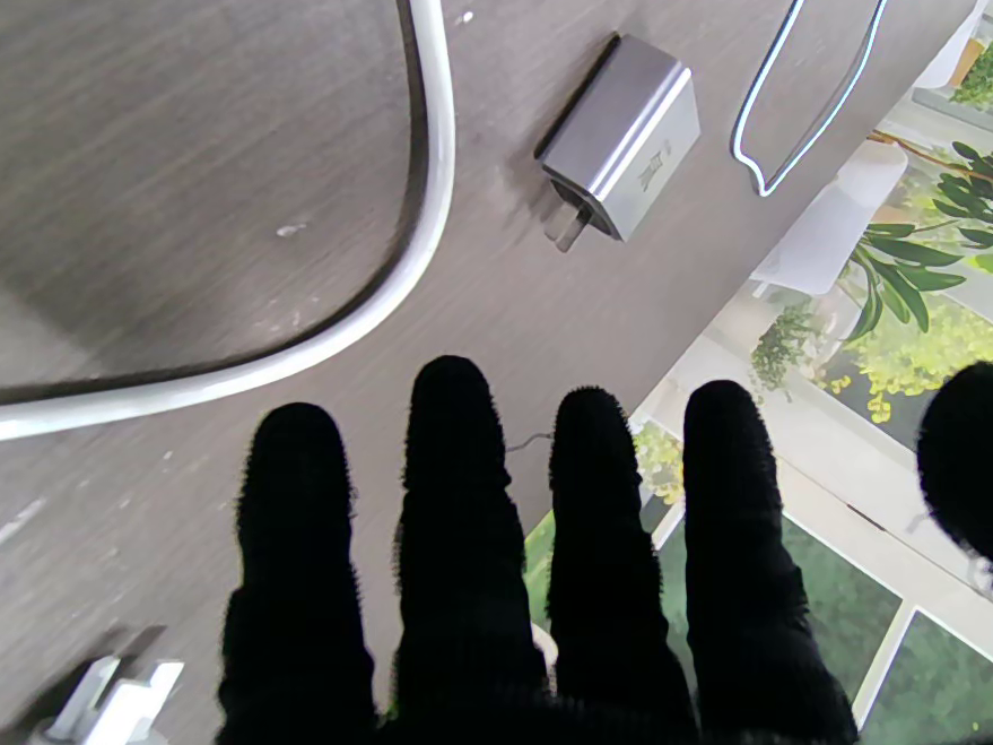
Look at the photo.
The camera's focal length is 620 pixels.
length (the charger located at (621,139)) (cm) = 8.2
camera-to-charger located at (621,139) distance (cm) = 20.5
